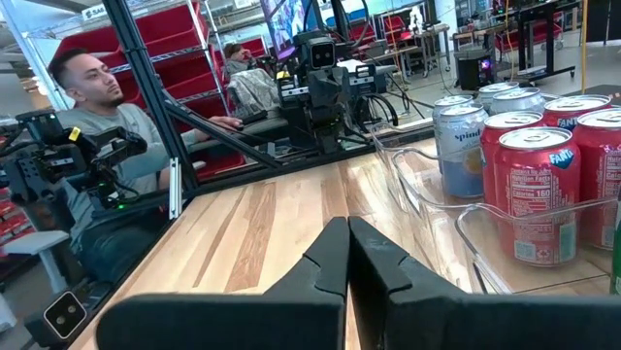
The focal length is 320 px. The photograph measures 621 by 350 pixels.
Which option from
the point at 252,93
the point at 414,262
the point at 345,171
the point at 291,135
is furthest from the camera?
the point at 252,93

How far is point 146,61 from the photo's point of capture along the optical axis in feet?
2.208

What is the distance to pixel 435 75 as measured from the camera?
18.415 feet

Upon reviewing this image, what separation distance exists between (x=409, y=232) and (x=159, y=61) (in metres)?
2.499

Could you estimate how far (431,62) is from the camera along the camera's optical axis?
18.294 ft

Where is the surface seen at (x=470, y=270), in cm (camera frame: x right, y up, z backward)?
(16.1, -9.8, -32.5)

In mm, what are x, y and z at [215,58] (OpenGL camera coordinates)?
(-771, 918, -2487)

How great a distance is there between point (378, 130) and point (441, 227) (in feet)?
1.687

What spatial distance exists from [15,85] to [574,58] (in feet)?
23.632

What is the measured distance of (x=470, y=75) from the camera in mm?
4925

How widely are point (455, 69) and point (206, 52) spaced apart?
4490mm

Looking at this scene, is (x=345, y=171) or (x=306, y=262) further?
(x=345, y=171)

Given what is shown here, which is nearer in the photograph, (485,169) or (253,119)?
(485,169)

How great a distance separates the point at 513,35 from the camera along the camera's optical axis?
4.650 metres

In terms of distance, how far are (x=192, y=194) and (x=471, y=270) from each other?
26.16 inches

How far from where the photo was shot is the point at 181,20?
2279 millimetres

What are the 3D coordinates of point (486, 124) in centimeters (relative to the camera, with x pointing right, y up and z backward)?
(19.3, 5.7, -35.2)

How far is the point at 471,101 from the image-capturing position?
473 millimetres

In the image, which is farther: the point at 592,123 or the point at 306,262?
the point at 592,123

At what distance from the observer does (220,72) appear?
2525 millimetres

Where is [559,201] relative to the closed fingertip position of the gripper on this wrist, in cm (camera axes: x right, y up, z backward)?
(19.9, -0.4, -15.9)

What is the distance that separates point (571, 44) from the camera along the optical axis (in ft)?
15.798

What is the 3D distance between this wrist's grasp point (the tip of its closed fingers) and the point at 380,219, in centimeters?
37.1

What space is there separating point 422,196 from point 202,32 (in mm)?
2348

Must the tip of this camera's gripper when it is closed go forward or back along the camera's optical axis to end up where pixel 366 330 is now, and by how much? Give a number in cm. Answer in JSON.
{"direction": "back", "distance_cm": 3.0}

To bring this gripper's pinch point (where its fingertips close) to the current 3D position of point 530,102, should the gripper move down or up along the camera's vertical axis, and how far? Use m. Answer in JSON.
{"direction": "up", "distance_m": 0.114}

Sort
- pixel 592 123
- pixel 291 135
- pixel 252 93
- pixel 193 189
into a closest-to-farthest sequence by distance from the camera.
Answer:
pixel 592 123 → pixel 193 189 → pixel 291 135 → pixel 252 93
